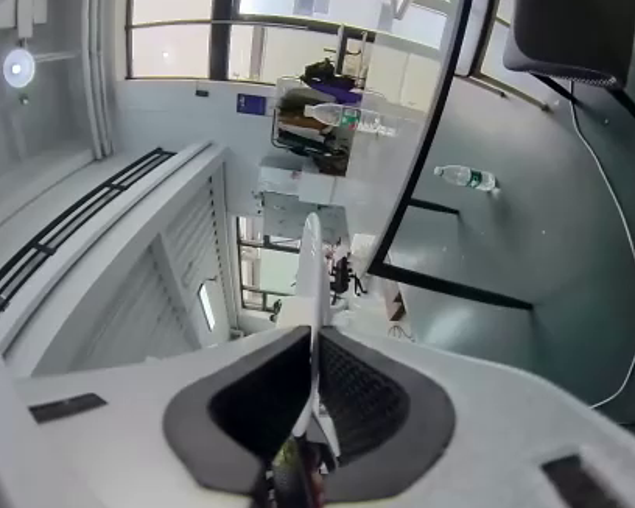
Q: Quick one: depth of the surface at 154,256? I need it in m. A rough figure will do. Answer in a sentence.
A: I'd say 2.5 m.
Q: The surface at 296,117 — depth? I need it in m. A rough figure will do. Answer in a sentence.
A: That's 2.8 m.
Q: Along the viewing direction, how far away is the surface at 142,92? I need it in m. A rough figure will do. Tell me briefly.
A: Approximately 2.8 m.
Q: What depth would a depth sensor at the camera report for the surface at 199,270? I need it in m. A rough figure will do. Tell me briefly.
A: Somewhere near 4.1 m.
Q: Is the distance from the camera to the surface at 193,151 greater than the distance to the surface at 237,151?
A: nope
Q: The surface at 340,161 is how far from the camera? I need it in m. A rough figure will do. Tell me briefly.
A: Roughly 3.2 m.
